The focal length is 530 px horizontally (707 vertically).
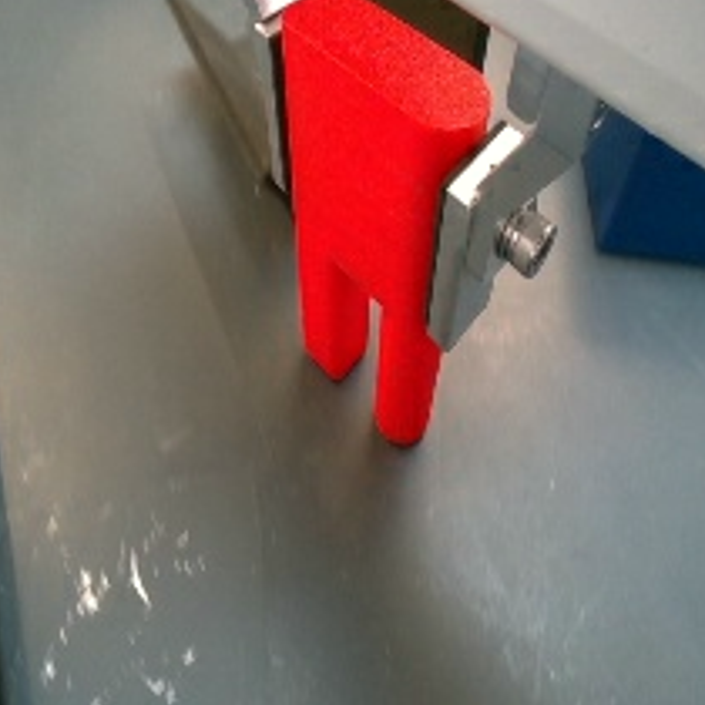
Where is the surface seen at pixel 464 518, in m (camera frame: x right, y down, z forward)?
(0.037, 0.041, 0.176)

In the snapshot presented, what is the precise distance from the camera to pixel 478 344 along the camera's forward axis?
8.12 inches

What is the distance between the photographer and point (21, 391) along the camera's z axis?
0.195m

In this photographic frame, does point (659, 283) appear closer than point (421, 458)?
No

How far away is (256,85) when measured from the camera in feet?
0.874

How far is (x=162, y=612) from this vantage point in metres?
0.161

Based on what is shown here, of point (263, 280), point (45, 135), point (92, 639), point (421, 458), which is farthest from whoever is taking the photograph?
point (45, 135)

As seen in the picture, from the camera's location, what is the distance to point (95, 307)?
8.38 inches

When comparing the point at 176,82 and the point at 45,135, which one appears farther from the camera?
the point at 176,82

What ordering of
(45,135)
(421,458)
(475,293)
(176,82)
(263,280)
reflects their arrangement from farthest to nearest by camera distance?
(176,82)
(45,135)
(263,280)
(421,458)
(475,293)

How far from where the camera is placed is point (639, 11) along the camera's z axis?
0.210 ft

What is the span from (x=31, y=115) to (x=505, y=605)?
0.282 meters

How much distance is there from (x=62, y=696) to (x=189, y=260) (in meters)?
0.128

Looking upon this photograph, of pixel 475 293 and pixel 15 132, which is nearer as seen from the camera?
pixel 475 293

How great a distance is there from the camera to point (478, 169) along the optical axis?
4.31 inches

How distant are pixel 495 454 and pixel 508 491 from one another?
0.036ft

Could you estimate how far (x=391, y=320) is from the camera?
0.149 metres

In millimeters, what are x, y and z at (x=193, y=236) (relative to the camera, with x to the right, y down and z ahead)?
(-71, -39, 230)

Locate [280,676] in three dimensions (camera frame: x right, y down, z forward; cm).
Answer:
(-2.1, 7.1, 15.4)

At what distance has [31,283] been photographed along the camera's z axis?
21.8 cm

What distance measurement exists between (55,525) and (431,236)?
14.2 centimetres

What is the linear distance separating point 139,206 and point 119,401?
3.11 inches

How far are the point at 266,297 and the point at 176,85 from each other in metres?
0.126
